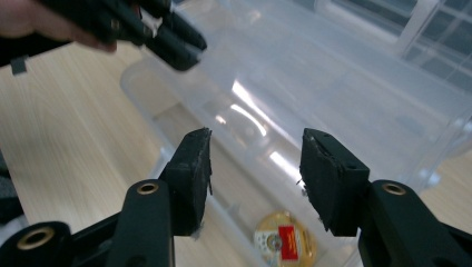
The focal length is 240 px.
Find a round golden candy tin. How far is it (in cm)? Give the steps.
Location: (284, 240)
Opposite edges: (254, 239), (314, 239)
Apparent span = 314 - 254 = 60 px
True span: about 7.0 cm
Depth = focal length * true span / apparent span = 240 * 7.0 / 60 = 28.0 cm
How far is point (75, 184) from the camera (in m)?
0.32
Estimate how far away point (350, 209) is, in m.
0.07
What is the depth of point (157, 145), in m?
0.36
